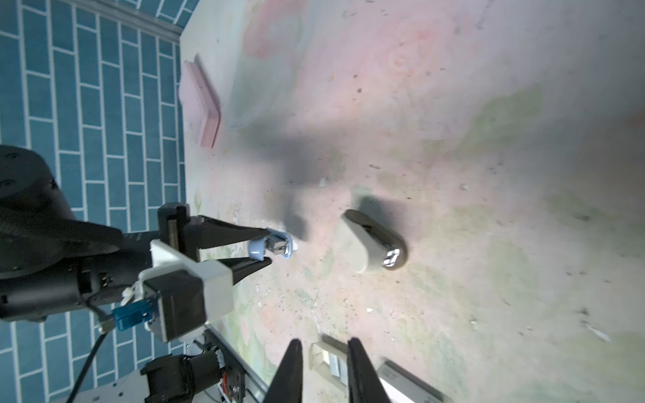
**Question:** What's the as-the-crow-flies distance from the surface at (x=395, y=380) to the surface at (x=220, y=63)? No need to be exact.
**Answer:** 55 cm

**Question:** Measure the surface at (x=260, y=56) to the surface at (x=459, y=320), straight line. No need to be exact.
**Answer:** 40 cm

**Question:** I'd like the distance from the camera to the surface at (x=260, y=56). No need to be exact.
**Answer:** 37 cm

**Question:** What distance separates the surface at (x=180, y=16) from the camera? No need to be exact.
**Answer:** 66 cm

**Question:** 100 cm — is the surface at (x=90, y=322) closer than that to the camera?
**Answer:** yes

